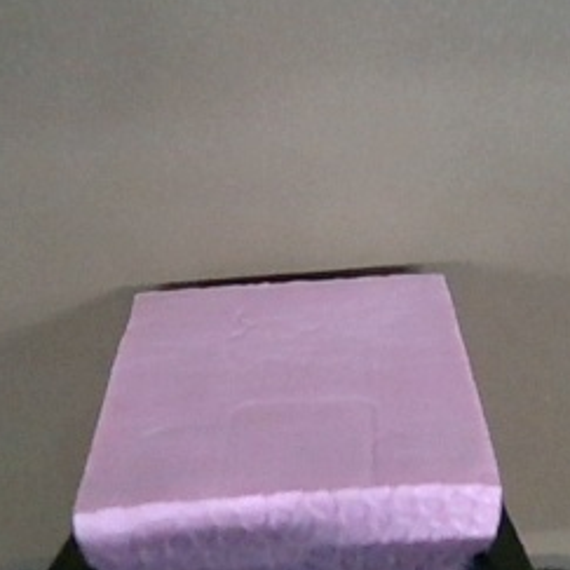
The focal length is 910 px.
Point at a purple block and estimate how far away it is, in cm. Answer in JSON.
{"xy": [292, 498], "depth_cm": 11.8}
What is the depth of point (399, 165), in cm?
17.8
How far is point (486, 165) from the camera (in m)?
0.180
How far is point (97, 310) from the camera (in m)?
0.182
